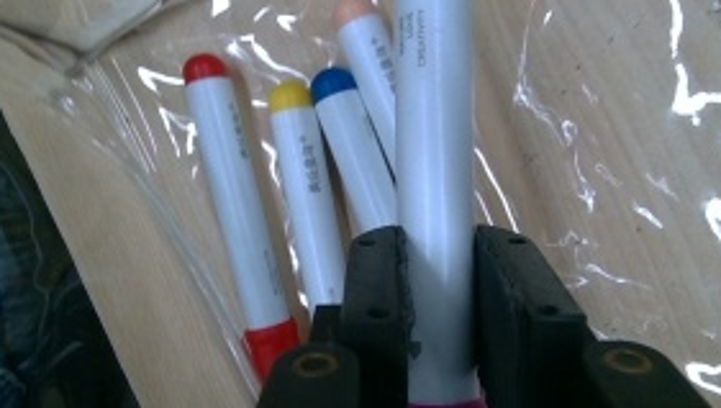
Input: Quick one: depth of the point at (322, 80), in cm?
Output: 17.9 centimeters
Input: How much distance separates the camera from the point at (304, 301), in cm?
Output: 19.1 centimeters
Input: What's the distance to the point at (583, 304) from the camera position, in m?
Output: 0.179 meters
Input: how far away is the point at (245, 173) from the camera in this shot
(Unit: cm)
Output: 18.2 centimeters
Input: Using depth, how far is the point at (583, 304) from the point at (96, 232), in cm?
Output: 17.1 centimeters
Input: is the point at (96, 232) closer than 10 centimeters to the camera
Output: No
